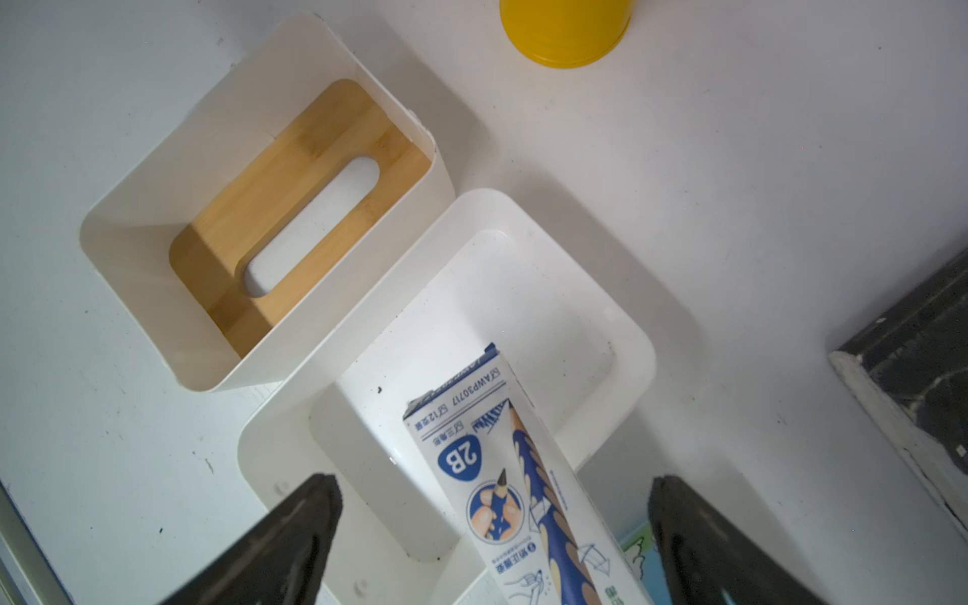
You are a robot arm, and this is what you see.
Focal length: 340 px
Prompt: How far in front of the end effector tip, along its axis, is the yellow pencil cup? Reply in plain English.
Response: 7.5 inches or so.

Prompt: How much do the fingers need to go left or right to get in line with the yellow pencil cup? Reply in plain English.
Response: 1.7 inches right, roughly.

Prompt: Say whether I should move up or down, in my camera's view, to point at the yellow pencil cup. Reply in plain English.
Response: Up, toward the yellow pencil cup.

